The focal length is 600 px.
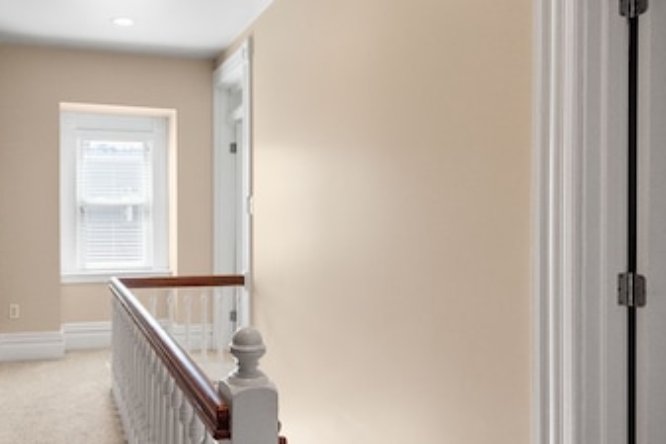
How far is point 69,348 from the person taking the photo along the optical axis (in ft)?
16.1

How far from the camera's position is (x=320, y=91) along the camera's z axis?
321 cm

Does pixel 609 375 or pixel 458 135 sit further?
pixel 458 135

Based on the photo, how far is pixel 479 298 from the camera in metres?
2.08

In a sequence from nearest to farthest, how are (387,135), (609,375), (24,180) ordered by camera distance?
1. (609,375)
2. (387,135)
3. (24,180)

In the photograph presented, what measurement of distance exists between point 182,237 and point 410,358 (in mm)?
3232

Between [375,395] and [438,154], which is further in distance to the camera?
[375,395]

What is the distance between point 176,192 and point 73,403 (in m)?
2.19

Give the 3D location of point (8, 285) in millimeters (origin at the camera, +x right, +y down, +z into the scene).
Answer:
(-2625, 517, 4532)

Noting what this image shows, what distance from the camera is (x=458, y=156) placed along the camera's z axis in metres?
2.17

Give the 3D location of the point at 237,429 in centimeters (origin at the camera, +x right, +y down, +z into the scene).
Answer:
(-22, 47, 136)

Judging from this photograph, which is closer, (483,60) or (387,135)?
(483,60)

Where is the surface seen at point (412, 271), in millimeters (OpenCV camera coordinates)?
(292, 187, 2431)

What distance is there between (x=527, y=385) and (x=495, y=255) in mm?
392

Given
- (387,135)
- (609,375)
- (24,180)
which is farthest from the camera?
(24,180)

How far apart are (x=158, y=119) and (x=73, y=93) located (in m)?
0.85

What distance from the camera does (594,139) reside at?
1725 mm

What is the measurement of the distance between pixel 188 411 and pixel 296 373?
180cm

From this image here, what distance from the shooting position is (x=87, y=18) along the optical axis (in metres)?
3.96

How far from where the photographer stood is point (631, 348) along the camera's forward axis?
70.8 inches

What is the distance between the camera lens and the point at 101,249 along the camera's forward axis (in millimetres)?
5236

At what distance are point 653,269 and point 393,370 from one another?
110 centimetres

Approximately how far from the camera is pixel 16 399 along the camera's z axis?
3563 mm
